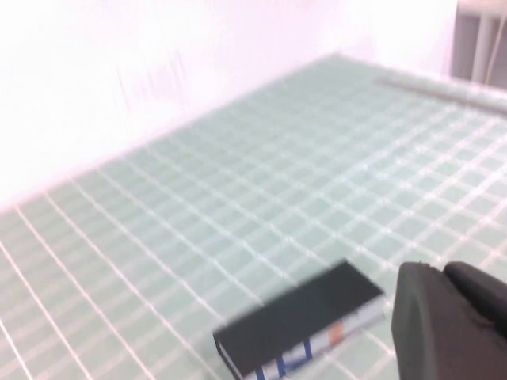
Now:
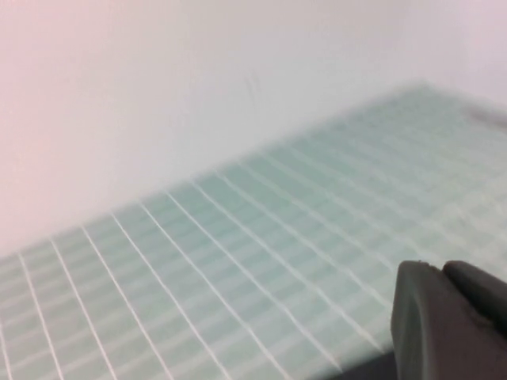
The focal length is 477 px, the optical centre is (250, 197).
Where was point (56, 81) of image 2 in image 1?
out of view
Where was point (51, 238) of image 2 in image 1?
out of view
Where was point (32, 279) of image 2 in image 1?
out of view
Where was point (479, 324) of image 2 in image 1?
on the gripper
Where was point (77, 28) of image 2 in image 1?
out of view
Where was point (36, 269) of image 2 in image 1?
out of view
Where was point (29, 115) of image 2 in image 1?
out of view
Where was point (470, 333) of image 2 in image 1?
on the gripper
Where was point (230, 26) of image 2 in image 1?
out of view
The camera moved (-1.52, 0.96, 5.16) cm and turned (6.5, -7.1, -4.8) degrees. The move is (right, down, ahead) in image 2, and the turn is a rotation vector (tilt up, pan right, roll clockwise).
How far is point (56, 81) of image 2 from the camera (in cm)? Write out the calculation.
In image 1: out of view, so can't triangulate
Depth ≈ 63.3 cm
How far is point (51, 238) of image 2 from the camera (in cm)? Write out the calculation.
In image 1: out of view, so can't triangulate
Depth ≈ 74.2 cm
